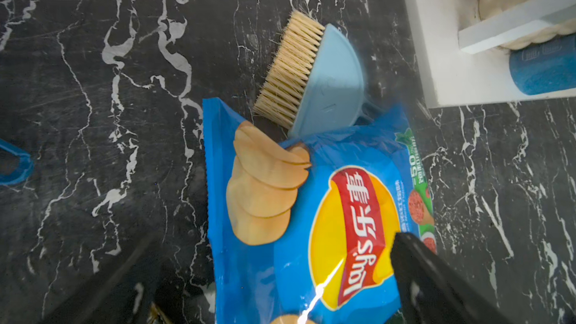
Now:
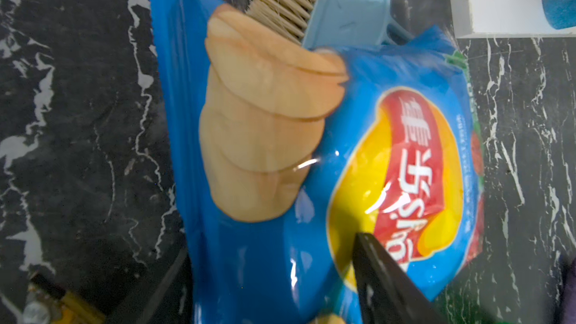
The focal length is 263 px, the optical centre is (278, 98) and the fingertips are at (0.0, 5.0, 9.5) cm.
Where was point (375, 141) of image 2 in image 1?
[331, 201]
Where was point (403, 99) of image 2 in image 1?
[349, 174]
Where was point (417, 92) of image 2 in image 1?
[361, 168]
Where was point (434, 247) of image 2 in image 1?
[383, 276]
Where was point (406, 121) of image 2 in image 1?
[350, 188]
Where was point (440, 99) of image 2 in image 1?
[381, 170]
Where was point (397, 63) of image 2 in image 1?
[350, 148]
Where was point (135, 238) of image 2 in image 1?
[178, 260]
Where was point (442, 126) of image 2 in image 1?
[379, 190]
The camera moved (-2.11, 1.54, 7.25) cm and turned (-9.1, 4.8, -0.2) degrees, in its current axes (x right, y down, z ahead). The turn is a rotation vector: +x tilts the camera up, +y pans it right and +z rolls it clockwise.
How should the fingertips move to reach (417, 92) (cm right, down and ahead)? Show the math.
Match in image 1: (361, 168)
Lens distortion: small
With the camera's turn undone = (361, 168) rotated by (9.1, -4.8, 0.2) degrees = (335, 124)
Parallax in x = 335 - 417 = -82 px
Pixels from centre = 335 - 278 = 57 px
Depth = (focal length * move right - pixels from centre * move ahead) / parallax = (263 * (-2.11) - 57 * 7.25) / (-82) = (-554.93 - 413.25) / (-82) = -968.18 / (-82) = 11.8 cm
Right of the camera = (x - centre x) * depth / focal length = (417 - 278) * 11.8 / 263 = 6.2 cm
Down from the camera = (y - centre y) * depth / focal length = (92 - 98) * 11.8 / 263 = -0.3 cm
Offset = (right, down, depth) - fingertips = (6.2, -0.3, 11.8) - (0.0, 5.0, 9.5) = (6.2, -5.3, 2.3) cm
Would closing now pinch that exact spot? no
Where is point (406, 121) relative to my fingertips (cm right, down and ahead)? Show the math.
Match in image 1: (350, 188)
Lens distortion: small
With the camera's turn undone = (350, 188) rotated by (9.1, -4.8, 0.2) degrees = (324, 142)
Parallax in x = 324 - 406 = -82 px
Pixels from centre = 324 - 278 = 46 px
Depth = (focal length * move right - pixels from centre * move ahead) / parallax = (263 * (-2.11) - 46 * 7.25) / (-82) = (-554.93 - 333.5) / (-82) = -888.43 / (-82) = 10.8 cm
Right of the camera = (x - centre x) * depth / focal length = (406 - 278) * 10.8 / 263 = 5.3 cm
Down from the camera = (y - centre y) * depth / focal length = (121 - 98) * 10.8 / 263 = 0.9 cm
Offset = (right, down, depth) - fingertips = (5.3, 0.9, 10.8) - (0.0, 5.0, 9.5) = (5.3, -4.1, 1.3) cm
Would closing now pinch that exact spot? no
